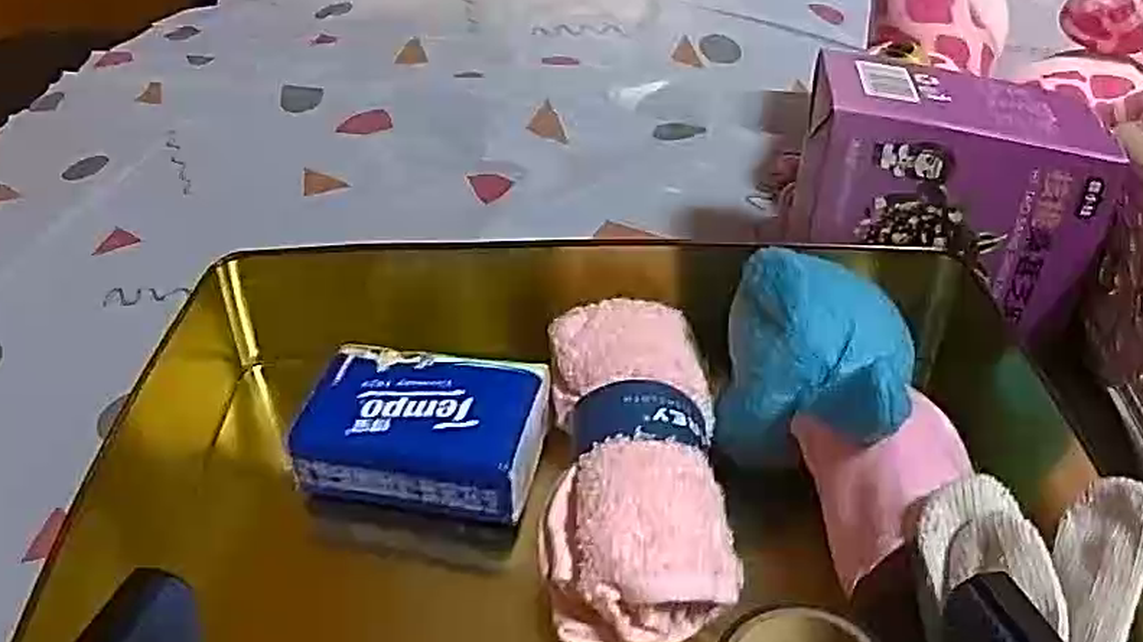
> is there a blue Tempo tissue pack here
yes
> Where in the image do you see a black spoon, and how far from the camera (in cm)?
I can't tell, because I don't see any black spoon.
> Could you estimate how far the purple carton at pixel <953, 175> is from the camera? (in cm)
29.0 centimeters
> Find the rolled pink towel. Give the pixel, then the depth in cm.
<631, 492>, 23.3 centimeters
